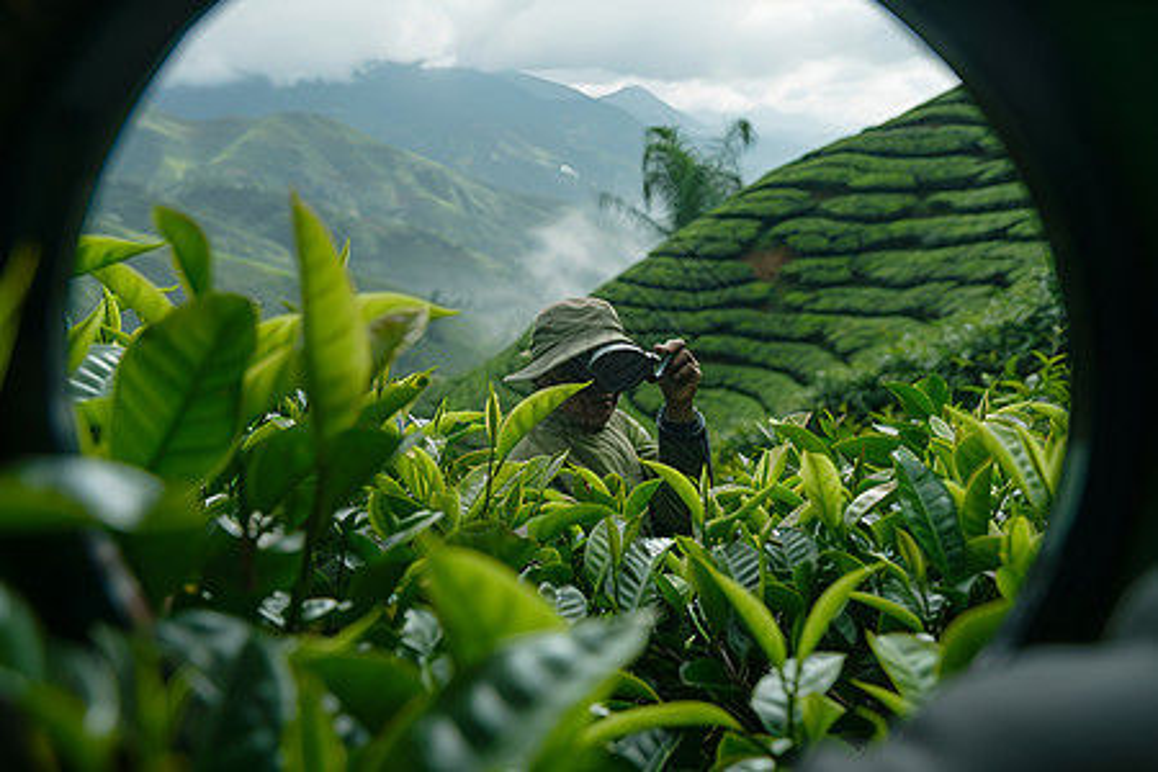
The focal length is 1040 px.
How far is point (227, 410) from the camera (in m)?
0.993
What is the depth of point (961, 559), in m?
1.161
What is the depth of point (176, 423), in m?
0.988
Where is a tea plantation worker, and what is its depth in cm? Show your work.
Position in the image: (598, 413)
Opposite edges: (544, 310), (690, 531)
Size in the image = sqrt((690 - 544)^2 + (531 - 310)^2) = 265 px
Actual size: about 62.9 cm
Depth = focal length * actual size / size in the image = 1040 * 62.9 / 265 = 246.9 cm
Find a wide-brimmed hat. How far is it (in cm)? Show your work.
Position in the image: (569, 335)
Opposite edges: (505, 379), (613, 310)
Size in the image = sqrt((613 - 505)^2 + (379 - 310)^2) = 128 px
Actual size: about 31.5 cm
Depth = focal length * actual size / size in the image = 1040 * 31.5 / 128 = 255.9 cm
